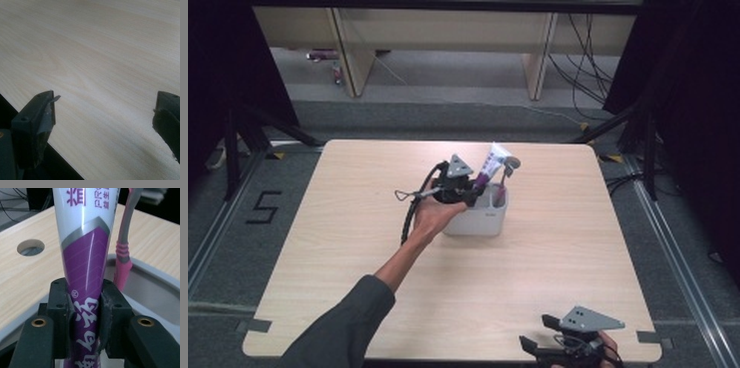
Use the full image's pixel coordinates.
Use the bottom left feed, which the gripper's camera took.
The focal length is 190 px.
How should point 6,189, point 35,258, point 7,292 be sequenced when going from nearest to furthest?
point 7,292
point 35,258
point 6,189

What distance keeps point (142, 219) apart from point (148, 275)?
0.307m

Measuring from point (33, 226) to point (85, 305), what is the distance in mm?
326

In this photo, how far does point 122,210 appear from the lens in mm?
431

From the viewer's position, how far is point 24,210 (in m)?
1.678

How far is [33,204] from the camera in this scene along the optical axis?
1.602m

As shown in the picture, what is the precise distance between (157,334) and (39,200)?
5.490 ft

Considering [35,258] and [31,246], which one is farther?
[31,246]

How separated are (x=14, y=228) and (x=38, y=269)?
135 millimetres

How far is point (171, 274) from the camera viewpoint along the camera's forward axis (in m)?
0.301

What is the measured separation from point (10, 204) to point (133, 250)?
1.776 m

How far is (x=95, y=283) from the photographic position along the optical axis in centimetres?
8.7

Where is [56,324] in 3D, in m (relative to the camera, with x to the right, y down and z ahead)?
(-0.014, 0.019, 0.075)

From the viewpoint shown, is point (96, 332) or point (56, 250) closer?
point (96, 332)

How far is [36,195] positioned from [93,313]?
1.656m

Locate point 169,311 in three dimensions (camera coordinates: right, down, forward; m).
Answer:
(0.054, 0.023, 0.137)

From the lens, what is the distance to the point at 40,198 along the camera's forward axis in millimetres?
1519

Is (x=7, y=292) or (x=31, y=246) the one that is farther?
(x=31, y=246)

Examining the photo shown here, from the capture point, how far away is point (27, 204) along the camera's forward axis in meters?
1.754

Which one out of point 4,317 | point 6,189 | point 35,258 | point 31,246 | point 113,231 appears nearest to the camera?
point 4,317

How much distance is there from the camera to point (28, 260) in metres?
0.298

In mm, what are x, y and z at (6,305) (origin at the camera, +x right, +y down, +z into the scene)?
(-111, 36, 235)

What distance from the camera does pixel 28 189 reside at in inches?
59.96
